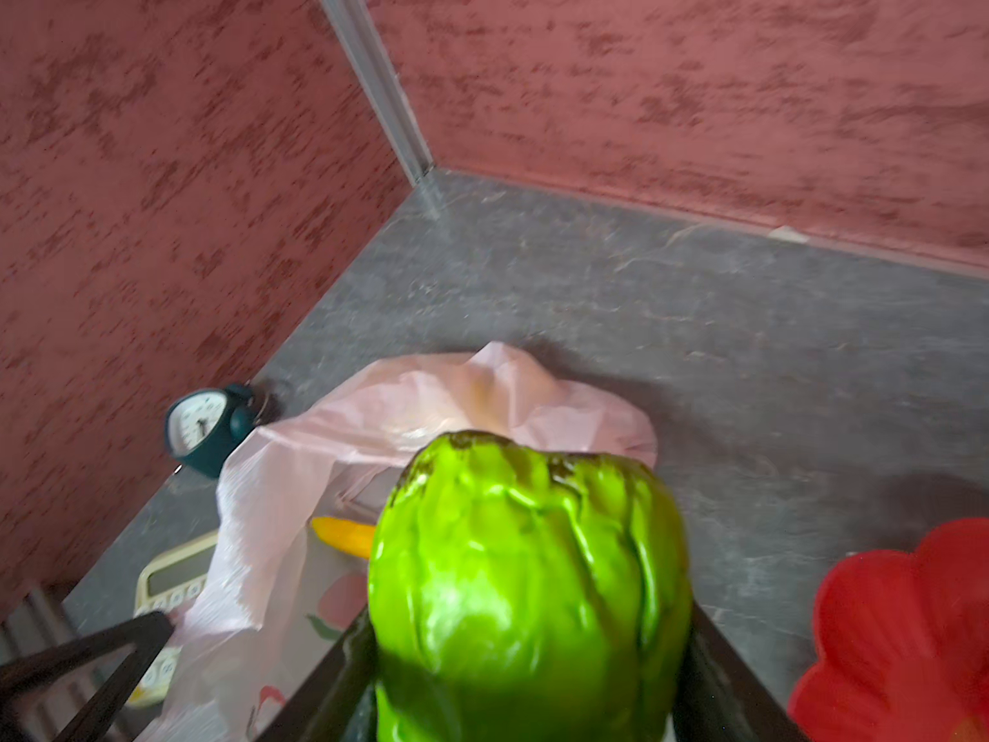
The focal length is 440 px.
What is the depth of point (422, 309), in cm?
56.2
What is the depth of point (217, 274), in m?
0.558
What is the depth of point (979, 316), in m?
0.381
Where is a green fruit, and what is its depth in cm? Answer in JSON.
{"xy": [530, 590], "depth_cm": 7.0}
